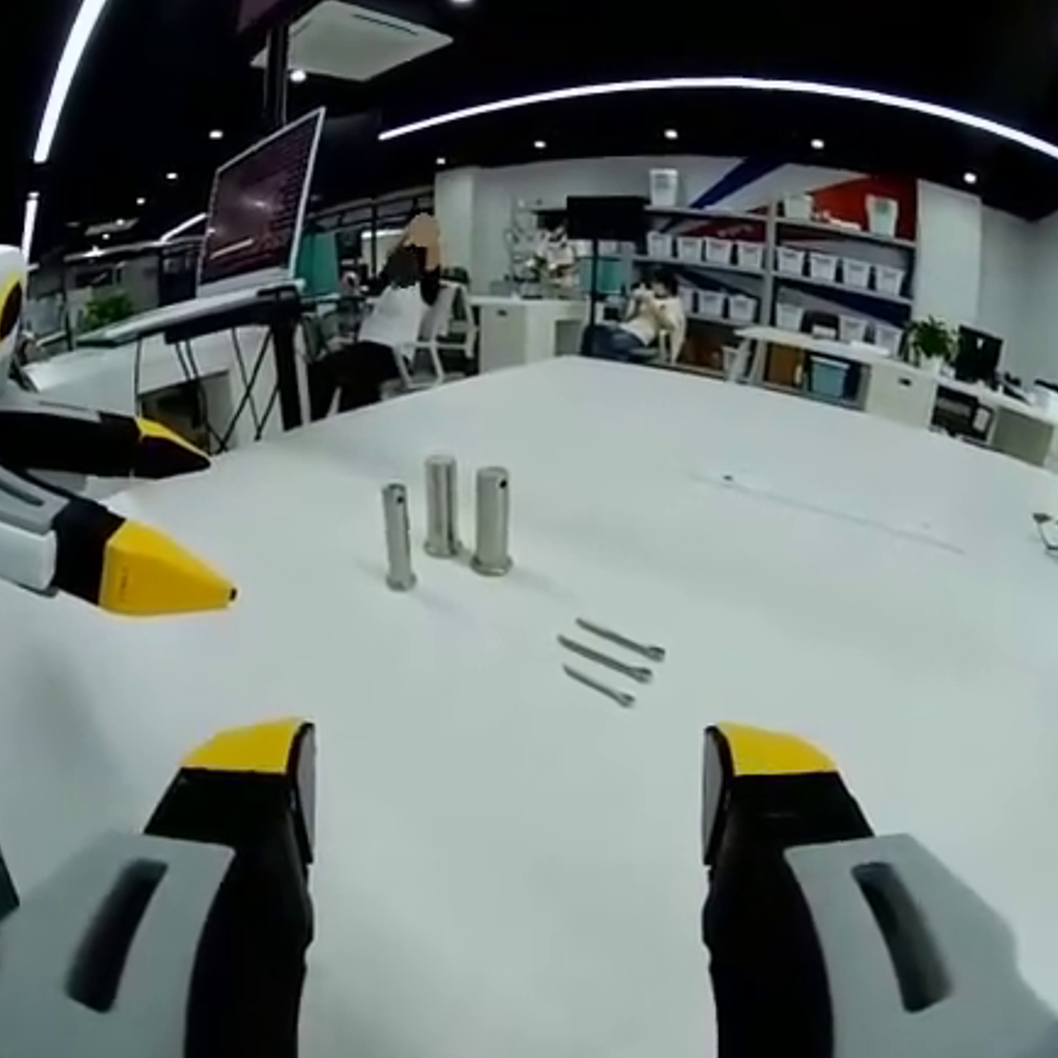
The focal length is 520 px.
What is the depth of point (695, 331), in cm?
458.9
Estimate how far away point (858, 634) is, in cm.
24.8
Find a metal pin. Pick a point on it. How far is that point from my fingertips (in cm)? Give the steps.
Where the fingertips would meet: pixel (496, 738), depth ≈ 12.5 cm
Metal pin: pixel (489, 558), depth ≈ 32.3 cm
Ahead = object depth - fingertip depth = 32.3 - 12.5 = 19.8 cm
Right of the fingertips ≈ 0.2 cm
Down from the fingertips ≈ -2.7 cm
Straight-line distance = √(ahead² + right² + down²) = √(19.8² + 0.2² + (-2.7)²) = 20.0 cm
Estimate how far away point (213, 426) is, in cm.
205.6
